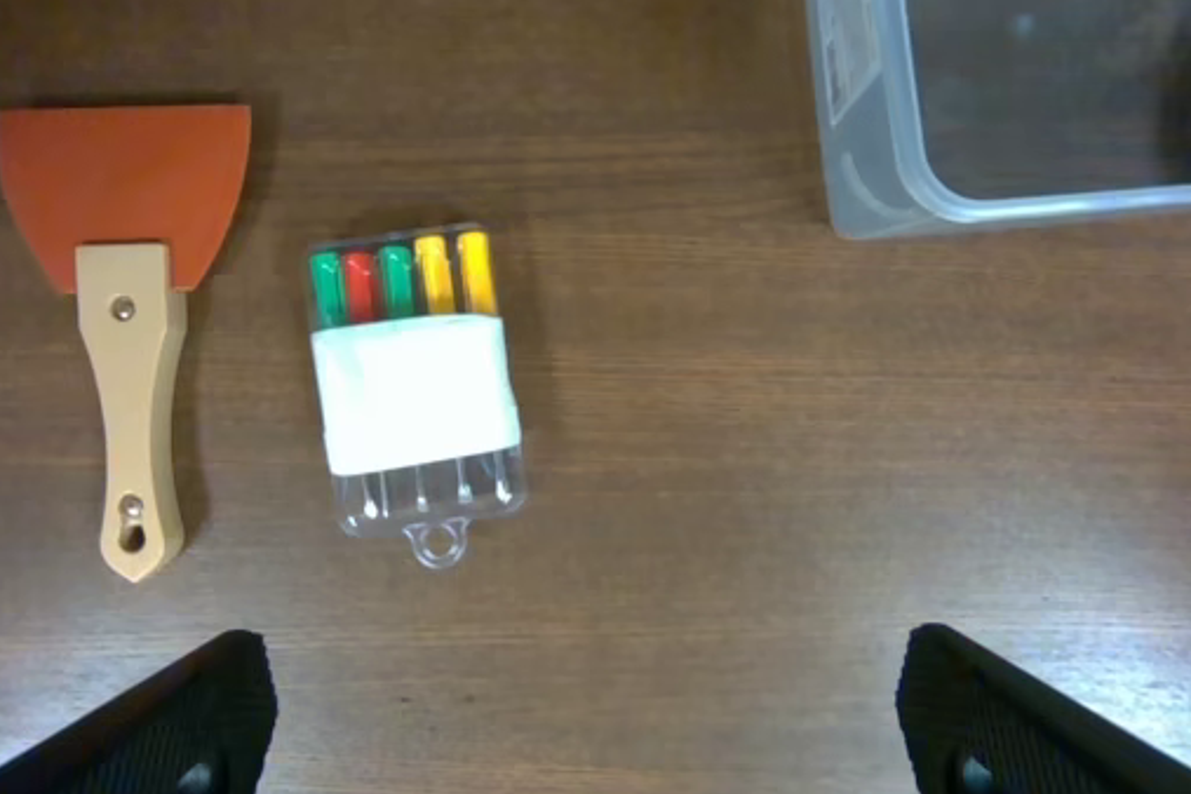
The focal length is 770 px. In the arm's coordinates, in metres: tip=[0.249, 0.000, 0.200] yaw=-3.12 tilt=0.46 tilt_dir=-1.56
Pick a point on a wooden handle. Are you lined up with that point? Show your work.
Wooden handle: at (132, 311)
Spot straight below the gripper: (585, 485)
Gap right in the image ≈ -0.174 m
Gap up in the image ≈ 0.067 m
Image right, in the arm's axes = (cos(yaw), sin(yaw)) = (cos(-3.12), sin(-3.12)) = (-1.000, -0.022)
Image up, in the arm's axes = (-sin(yaw), cos(yaw)) = (0.022, -1.000)
Move = gap right × image right + gap up × image up = -0.174 × (-1.000, -0.022) + 0.067 × (0.022, -1.000) = (0.175, -0.063) m
New position = tip + move = (0.249, 0.000) + (0.175, -0.063) = (0.424, -0.063) m
Distance to move = √(0.175² + (-0.063)²) = 0.186 m
Lined up (within 0.02 m)? 0.186 ≥ 0.02, so no
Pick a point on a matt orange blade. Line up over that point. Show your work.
Matt orange blade: at (116, 172)
Spot straight below the gripper: (585, 485)
Gap right in the image ≈ -0.180 m
Gap up in the image ≈ 0.120 m
Image right, in the arm's axes = (cos(yaw), sin(yaw)) = (cos(-3.12), sin(-3.12)) = (-1.000, -0.022)
Image up, in the arm's axes = (-sin(yaw), cos(yaw)) = (0.022, -1.000)
Move = gap right × image right + gap up × image up = -0.180 × (-1.000, -0.022) + 0.120 × (0.022, -1.000) = (0.183, -0.116) m
New position = tip + move = (0.249, 0.000) + (0.183, -0.116) = (0.432, -0.116) m
Distance to move = √(0.183² + (-0.116)²) = 0.217 m
Lined up to begin with (within 0.02 m)? 0.217 ≥ 0.02, so no
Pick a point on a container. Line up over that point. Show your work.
Container: at (409, 337)
Spot straight below the gripper: (585, 485)
Gap right in the image ≈ -0.065 m
Gap up in the image ≈ 0.056 m
Image right, in the arm's axes = (cos(yaw), sin(yaw)) = (cos(-3.12), sin(-3.12)) = (-1.000, -0.022)
Image up, in the arm's axes = (-sin(yaw), cos(yaw)) = (0.022, -1.000)
Move = gap right × image right + gap up × image up = -0.065 × (-1.000, -0.022) + 0.056 × (0.022, -1.000) = (0.066, -0.055) m
New position = tip + move = (0.249, 0.000) + (0.066, -0.055) = (0.315, -0.055) m
Distance to move = √(0.066² + (-0.055)²) = 0.086 m
Lined up to begin with (within 0.02 m)? 0.086 ≥ 0.02, so no
